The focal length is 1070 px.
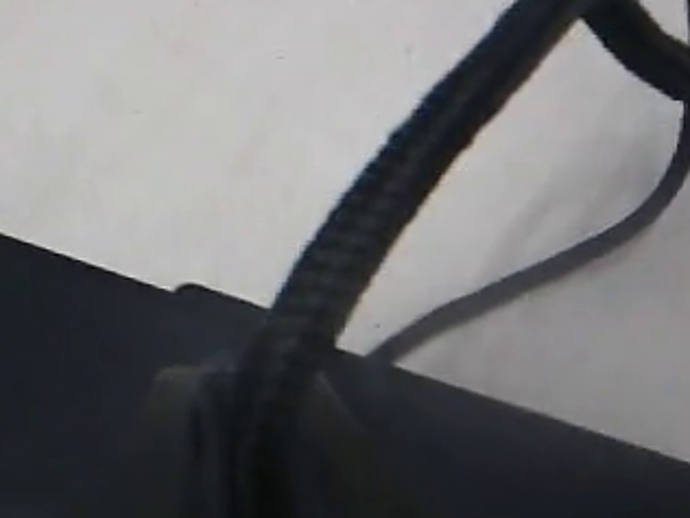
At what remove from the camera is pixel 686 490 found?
264mm

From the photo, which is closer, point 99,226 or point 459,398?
point 459,398

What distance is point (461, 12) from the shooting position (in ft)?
1.353

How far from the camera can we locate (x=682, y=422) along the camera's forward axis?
13.41 inches

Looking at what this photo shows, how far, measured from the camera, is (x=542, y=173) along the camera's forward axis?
1.246 ft

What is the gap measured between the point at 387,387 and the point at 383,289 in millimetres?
84

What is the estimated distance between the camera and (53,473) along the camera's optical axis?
0.769ft

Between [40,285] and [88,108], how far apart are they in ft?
0.380

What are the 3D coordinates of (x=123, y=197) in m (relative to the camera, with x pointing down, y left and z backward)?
(-0.020, 0.072, -0.343)

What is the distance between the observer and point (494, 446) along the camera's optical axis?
261 millimetres

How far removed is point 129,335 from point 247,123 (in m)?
0.130

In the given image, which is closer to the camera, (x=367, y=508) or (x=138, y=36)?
(x=367, y=508)

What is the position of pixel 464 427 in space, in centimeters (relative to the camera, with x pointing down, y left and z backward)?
(4.0, -2.8, -26.2)

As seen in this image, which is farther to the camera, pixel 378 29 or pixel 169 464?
pixel 378 29

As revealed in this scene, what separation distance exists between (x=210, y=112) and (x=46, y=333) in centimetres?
13.6

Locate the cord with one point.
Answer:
[459,116]

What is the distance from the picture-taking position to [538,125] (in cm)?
39.0

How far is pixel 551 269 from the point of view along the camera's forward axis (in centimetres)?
36.0
